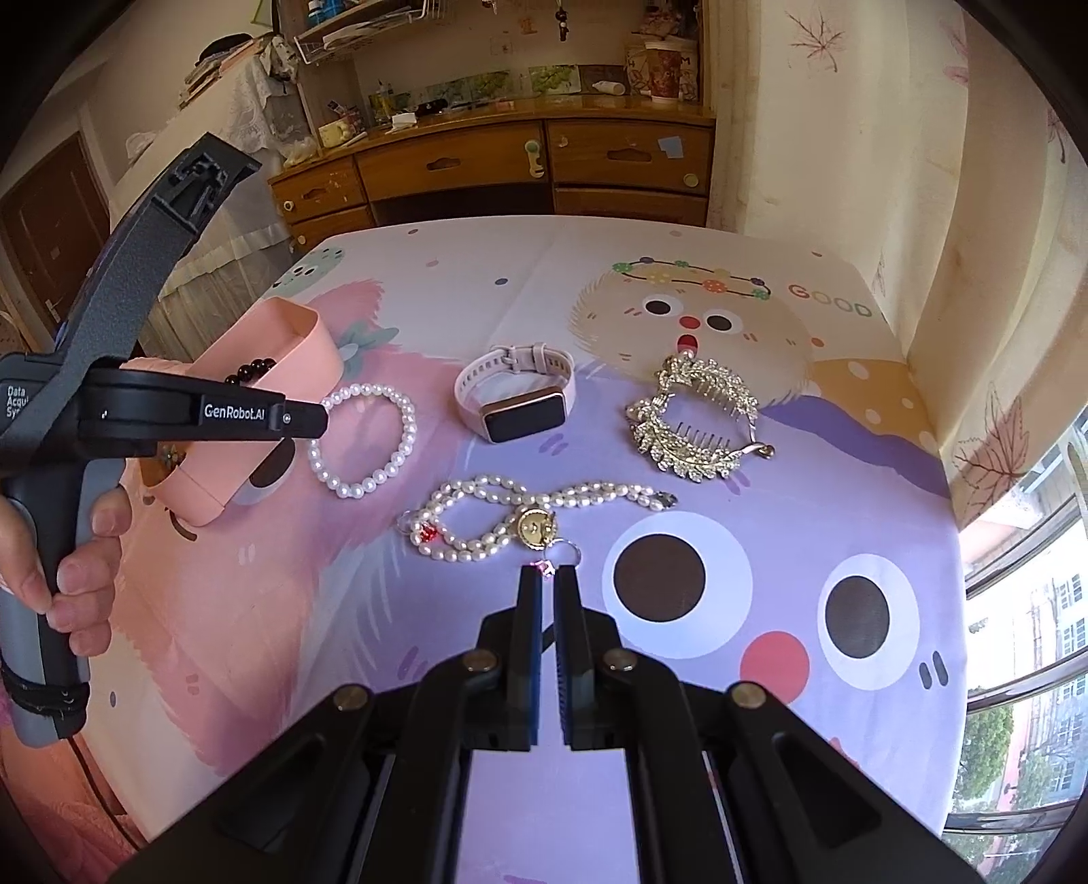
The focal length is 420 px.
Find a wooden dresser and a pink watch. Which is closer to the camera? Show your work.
Wooden dresser: at (583, 154), depth: about 67.4 cm
Pink watch: at (542, 409), depth: about 20.7 cm
Depths: 20.7 < 67.4
Closer: pink watch
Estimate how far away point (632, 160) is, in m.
0.659
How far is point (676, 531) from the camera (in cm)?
18.1
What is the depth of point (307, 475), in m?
0.224
